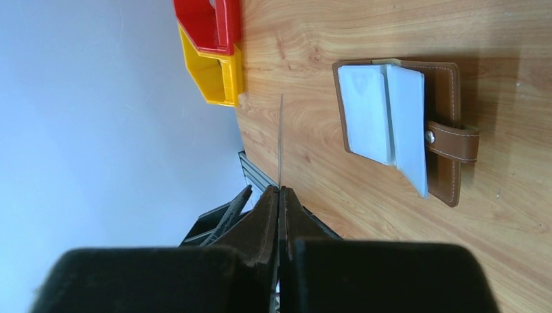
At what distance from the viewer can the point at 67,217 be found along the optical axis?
70.5cm

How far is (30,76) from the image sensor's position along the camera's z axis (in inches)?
23.55

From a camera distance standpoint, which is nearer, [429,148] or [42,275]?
[429,148]

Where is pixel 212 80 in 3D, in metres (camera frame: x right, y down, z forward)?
(-0.142, -0.171, 0.660)

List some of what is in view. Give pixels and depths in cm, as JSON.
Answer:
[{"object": "card holder", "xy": [447, 118], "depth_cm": 20.2}]

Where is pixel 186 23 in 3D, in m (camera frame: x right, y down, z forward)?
(-0.178, -0.265, 0.584)

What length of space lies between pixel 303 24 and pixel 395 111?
16.9 cm

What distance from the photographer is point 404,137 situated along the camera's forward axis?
243 mm

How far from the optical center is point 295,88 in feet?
1.383

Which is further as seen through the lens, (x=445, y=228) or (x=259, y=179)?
(x=259, y=179)

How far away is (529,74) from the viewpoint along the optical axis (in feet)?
0.542

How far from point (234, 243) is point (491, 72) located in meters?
0.196

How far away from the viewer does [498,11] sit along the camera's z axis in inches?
6.61

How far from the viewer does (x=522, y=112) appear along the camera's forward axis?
0.175 metres

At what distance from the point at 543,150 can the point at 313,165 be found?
30.4cm

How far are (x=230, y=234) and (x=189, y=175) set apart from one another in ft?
2.496

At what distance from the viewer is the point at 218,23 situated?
492 mm

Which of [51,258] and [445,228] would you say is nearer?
[445,228]
